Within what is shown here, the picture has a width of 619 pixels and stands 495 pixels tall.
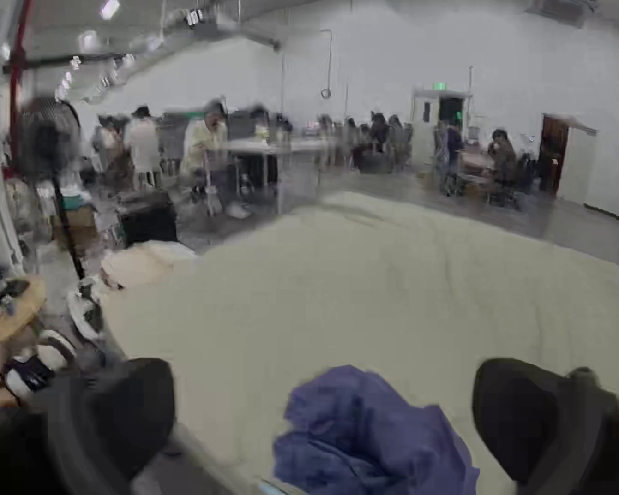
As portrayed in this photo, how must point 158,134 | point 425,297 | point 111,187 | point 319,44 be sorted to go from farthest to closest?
point 319,44, point 111,187, point 158,134, point 425,297

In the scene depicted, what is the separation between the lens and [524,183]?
3.275 meters

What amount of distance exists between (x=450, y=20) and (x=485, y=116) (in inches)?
111.10

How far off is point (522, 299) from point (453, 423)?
52.2cm

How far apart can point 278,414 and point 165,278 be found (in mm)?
552

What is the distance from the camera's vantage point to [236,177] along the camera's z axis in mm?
2551

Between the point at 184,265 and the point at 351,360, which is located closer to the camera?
the point at 351,360

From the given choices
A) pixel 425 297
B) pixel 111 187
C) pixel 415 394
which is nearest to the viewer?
pixel 415 394

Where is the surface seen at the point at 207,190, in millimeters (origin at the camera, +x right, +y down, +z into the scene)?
(-1012, -547, 2428)

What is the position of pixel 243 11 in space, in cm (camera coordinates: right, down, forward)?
(-248.1, -829.3, 662.1)

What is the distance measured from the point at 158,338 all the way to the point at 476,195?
4.408m

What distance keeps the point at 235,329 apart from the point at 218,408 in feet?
0.669

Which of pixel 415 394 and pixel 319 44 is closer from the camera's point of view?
pixel 415 394

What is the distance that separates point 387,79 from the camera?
608.5 cm

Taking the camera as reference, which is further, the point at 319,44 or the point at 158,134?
the point at 319,44

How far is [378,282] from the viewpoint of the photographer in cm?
74.3

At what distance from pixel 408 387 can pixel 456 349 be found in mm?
162

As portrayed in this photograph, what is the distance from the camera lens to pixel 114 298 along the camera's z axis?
0.622m

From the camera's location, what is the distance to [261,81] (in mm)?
8253

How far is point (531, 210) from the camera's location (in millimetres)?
3440

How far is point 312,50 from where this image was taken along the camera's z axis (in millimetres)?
6822

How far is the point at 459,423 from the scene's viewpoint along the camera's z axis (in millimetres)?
343

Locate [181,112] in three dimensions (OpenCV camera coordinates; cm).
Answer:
(-142.9, -145.7, 242.0)
